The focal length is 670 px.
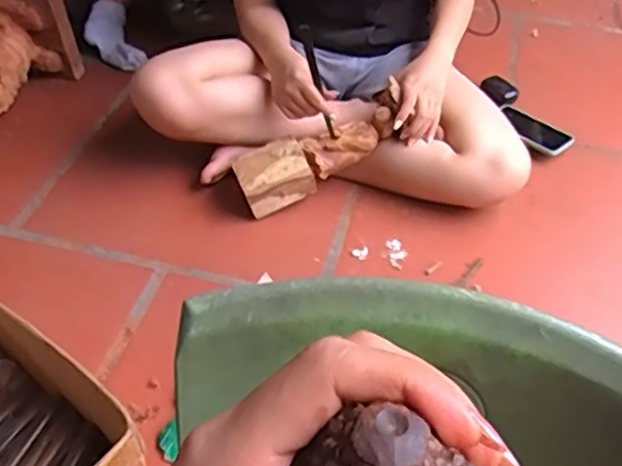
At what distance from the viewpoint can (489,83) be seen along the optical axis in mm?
1323

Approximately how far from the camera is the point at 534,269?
3.354 feet

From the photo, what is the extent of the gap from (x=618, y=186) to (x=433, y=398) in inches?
43.75

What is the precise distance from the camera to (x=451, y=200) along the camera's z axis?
1.071 meters

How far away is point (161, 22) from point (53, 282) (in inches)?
27.06

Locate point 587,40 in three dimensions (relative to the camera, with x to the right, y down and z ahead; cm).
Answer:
(60.7, -42.4, 148.3)

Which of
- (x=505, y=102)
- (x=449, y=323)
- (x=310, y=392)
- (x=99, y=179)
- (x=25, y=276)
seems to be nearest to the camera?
(x=310, y=392)

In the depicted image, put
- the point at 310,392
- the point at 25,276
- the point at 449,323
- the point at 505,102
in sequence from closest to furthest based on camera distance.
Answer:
the point at 310,392
the point at 449,323
the point at 25,276
the point at 505,102

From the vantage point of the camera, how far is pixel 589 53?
1454 millimetres

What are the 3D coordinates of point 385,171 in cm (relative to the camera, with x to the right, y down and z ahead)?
(11.9, -9.8, 107.5)

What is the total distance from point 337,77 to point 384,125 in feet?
0.611

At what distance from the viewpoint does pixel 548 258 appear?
1.040m

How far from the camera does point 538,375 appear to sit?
0.360 meters

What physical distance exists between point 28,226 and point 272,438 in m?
0.991

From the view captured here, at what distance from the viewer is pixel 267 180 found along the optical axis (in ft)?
3.354

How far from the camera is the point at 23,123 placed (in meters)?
1.196

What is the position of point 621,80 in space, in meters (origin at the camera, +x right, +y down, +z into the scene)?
(0.638, -0.313, 1.387)

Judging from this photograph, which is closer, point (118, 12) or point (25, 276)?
point (25, 276)

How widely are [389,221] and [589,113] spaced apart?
1.690 feet

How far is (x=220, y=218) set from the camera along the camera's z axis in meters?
1.090

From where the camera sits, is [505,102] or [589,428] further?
[505,102]

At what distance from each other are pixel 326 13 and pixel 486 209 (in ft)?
1.360

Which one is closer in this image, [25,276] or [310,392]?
[310,392]
